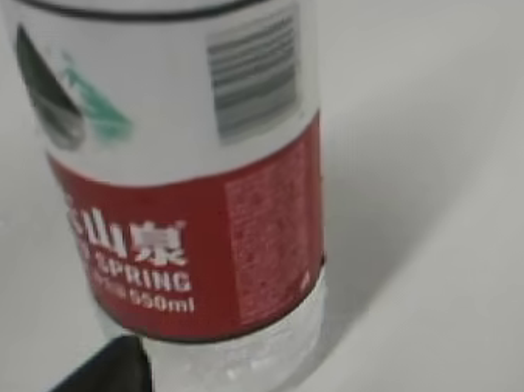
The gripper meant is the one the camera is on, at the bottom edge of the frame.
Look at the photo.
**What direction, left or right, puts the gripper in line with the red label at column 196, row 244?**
Left

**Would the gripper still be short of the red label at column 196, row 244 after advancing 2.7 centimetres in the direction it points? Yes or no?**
Yes

